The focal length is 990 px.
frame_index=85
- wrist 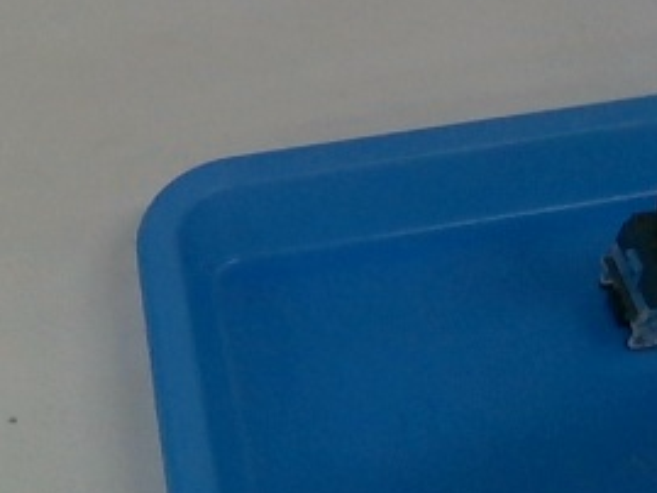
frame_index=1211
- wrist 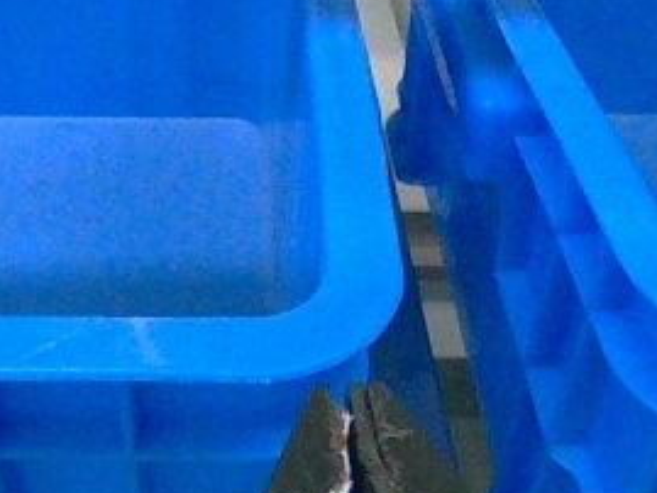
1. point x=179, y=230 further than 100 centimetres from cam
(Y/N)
N.
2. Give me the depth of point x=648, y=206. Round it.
~21 centimetres.
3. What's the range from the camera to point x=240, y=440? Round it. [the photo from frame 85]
~30 centimetres.
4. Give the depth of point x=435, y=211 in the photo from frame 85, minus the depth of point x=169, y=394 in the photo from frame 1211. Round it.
18 centimetres.
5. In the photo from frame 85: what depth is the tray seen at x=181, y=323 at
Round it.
~30 centimetres.
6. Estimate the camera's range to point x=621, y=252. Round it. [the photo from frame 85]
~32 centimetres.
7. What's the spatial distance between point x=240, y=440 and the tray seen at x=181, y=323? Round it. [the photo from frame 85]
~4 centimetres.
